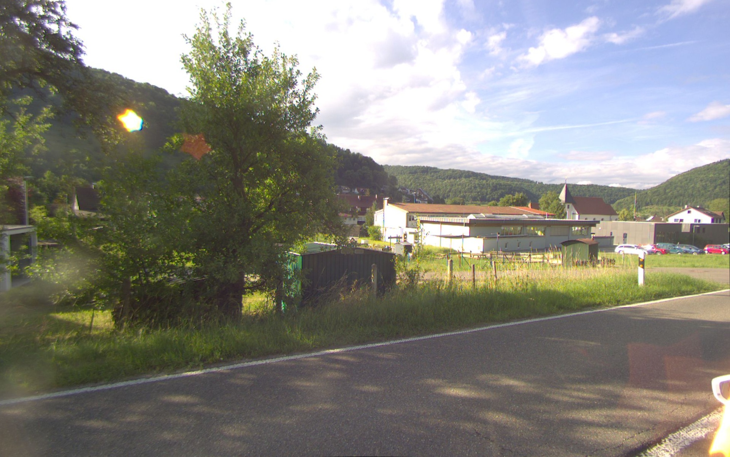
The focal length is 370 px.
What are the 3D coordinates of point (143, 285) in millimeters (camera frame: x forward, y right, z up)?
(6258, -3753, -875)

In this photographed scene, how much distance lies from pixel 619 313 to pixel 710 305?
2.76m

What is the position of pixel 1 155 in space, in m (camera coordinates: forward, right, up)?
(9.37, -9.17, 1.81)

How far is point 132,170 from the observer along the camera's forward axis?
6.32 m

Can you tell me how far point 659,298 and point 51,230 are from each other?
12280mm

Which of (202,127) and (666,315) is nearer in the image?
(202,127)

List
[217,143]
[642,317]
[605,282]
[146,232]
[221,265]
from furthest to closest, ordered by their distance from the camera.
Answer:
1. [605,282]
2. [642,317]
3. [217,143]
4. [221,265]
5. [146,232]

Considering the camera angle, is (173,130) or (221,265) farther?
(173,130)

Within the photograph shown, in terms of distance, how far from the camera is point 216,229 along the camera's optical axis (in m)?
5.74

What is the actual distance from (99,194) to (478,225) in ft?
187

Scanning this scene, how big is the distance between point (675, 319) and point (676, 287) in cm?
479

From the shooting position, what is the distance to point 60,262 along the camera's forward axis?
234 inches

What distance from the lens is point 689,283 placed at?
10.7 meters

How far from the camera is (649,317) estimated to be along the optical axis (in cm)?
662

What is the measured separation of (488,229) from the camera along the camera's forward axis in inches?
2361

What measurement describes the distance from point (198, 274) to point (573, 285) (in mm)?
7886

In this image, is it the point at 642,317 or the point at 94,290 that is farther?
the point at 642,317

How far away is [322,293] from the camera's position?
8.67 m

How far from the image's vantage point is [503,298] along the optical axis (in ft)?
23.3

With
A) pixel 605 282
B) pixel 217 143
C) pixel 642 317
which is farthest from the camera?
pixel 605 282

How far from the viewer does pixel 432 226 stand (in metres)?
65.5

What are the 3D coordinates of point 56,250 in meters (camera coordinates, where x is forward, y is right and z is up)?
(6.14, -5.11, -0.31)

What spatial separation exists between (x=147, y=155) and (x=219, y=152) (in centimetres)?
124
